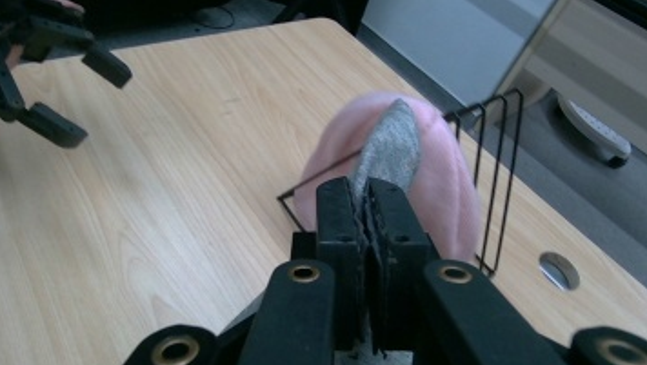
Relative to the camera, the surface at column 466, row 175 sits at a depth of two hundred fifty millimetres.
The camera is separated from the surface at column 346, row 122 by two hundred ninety-three millimetres.
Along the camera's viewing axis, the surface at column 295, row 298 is sixty-two millimetres out.
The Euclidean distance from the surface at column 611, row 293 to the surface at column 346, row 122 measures three hundred eighty-nine millimetres.
